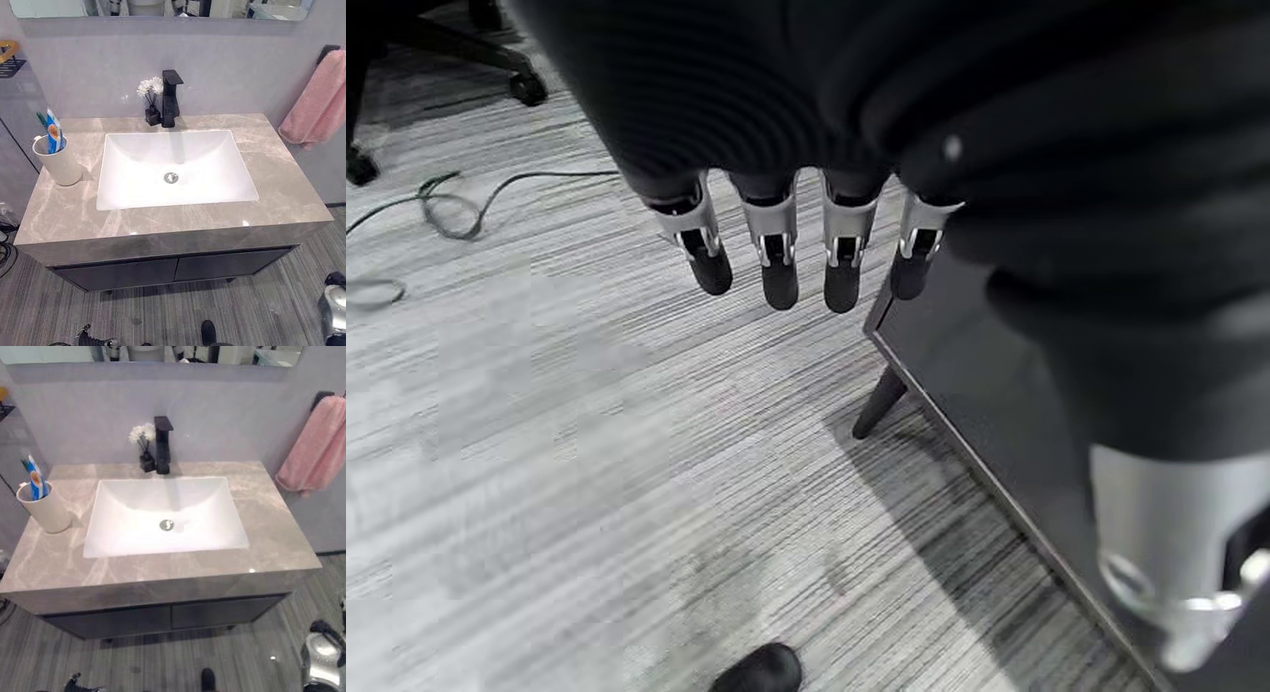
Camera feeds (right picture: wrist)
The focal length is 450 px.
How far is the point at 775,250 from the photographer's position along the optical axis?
15.2 cm

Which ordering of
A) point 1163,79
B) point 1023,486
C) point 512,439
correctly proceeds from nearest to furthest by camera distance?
point 1163,79, point 1023,486, point 512,439

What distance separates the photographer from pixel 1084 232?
2.37 inches

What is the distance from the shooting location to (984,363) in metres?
0.37

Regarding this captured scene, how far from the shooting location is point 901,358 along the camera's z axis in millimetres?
496

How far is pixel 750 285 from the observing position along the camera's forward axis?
2.358 feet

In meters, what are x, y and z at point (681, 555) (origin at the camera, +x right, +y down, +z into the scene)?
(-0.159, 0.215, 0.521)

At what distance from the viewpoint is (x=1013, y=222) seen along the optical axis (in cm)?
6.5

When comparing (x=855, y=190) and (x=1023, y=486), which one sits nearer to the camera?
(x=855, y=190)

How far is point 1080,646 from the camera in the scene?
545 millimetres

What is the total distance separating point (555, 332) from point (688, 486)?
305 mm

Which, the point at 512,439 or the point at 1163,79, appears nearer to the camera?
the point at 1163,79

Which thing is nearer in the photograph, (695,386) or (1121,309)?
(1121,309)

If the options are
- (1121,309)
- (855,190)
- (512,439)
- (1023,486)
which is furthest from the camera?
(512,439)

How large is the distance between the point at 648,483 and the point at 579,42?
0.56 meters

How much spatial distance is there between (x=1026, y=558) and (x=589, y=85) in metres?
0.66

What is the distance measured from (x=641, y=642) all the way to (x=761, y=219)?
0.51 meters

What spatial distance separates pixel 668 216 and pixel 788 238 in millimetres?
45

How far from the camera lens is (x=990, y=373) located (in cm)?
37.1

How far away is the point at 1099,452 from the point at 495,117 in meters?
1.09

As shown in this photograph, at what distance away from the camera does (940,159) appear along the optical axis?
0.205 ft

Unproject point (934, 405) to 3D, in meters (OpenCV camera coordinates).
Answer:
(0.124, 0.037, 0.479)

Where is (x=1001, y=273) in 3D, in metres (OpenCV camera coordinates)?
(0.031, -0.017, 0.077)
